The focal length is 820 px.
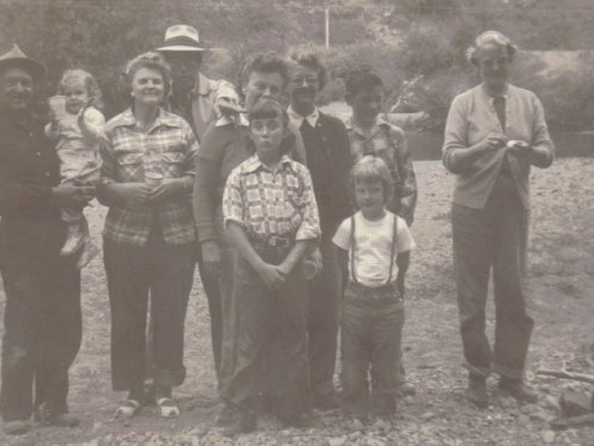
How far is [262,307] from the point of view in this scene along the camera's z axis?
4.20 metres

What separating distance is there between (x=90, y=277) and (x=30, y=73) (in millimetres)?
5136

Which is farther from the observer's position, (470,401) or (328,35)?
(328,35)

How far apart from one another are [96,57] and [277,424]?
828 inches

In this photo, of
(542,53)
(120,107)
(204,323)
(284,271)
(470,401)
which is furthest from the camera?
(542,53)

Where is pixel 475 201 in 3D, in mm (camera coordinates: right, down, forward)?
(1021, -125, 4694)

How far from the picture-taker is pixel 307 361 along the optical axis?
433 centimetres

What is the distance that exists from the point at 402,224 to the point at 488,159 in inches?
27.4

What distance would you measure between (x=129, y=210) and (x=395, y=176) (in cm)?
160

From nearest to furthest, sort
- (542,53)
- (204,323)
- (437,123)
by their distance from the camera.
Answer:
(204,323) < (437,123) < (542,53)

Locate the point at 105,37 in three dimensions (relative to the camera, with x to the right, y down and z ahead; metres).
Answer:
(-5.81, -5.64, 24.60)

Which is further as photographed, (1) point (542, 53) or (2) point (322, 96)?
(1) point (542, 53)

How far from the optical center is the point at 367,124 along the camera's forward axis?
15.9ft

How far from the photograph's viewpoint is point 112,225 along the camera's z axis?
445 centimetres

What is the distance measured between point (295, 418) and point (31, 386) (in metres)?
1.49

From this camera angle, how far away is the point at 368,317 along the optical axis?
14.2ft

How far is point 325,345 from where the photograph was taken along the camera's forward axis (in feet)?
15.3

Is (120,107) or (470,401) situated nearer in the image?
(470,401)

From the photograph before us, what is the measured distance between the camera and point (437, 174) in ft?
57.5

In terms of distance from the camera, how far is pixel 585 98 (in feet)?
92.8

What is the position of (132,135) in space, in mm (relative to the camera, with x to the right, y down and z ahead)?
(-893, -477, 4407)

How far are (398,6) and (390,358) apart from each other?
4512 centimetres

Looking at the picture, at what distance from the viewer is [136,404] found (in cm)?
467
